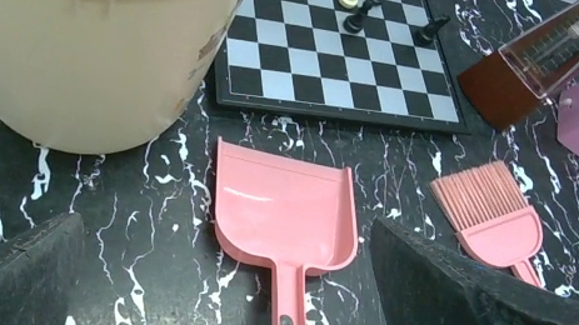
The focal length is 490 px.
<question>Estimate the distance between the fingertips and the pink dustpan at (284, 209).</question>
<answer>0.33 m.</answer>
